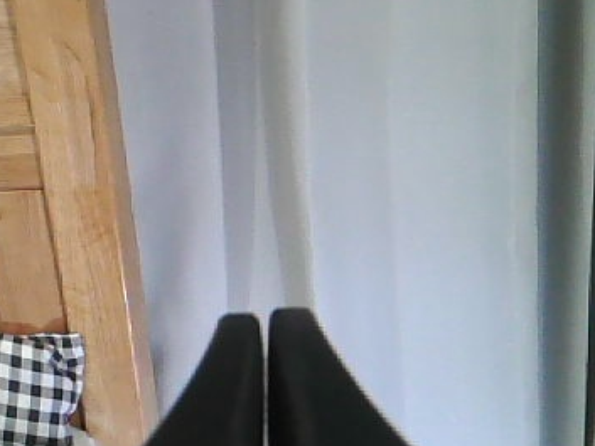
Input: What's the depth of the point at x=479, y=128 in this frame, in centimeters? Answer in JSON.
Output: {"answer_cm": 80.8}
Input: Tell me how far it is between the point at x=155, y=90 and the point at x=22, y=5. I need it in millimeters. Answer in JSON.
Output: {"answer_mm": 193}
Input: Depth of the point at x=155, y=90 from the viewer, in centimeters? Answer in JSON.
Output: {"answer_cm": 82.0}
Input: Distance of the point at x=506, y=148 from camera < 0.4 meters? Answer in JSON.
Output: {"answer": false}
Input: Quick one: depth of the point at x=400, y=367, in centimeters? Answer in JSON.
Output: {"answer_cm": 89.1}
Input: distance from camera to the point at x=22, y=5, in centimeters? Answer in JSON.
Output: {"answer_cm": 64.8}
